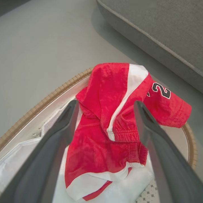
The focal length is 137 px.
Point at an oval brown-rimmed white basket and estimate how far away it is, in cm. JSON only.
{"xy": [35, 109], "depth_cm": 20.2}
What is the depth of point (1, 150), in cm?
18.5
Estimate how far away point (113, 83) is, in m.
0.238
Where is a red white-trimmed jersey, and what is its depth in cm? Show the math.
Pixel: (102, 84)
Edge pixels: (67, 192), (152, 78)
Size in pixels = sqrt((152 - 67)^2 + (192 - 78)^2) = 142 px
Real size ≈ 23.7 cm
Depth = focal length * real size / size in pixels = 137 * 23.7 / 142 = 22.9 cm
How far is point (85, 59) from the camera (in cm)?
41.9
